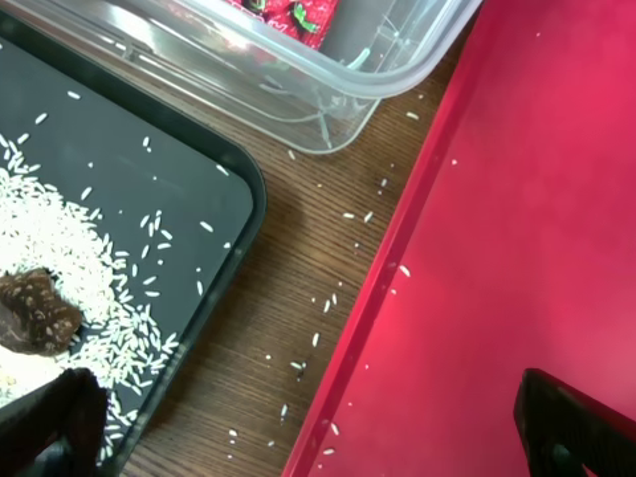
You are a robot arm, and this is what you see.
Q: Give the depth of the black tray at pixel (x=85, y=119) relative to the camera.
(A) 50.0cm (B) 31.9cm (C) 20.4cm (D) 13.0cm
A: C
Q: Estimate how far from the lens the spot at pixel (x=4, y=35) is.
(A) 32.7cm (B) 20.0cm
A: B
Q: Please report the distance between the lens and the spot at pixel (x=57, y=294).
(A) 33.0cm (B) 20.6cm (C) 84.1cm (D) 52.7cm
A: B
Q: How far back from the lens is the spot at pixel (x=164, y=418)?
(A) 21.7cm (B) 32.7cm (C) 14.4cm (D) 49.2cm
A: A
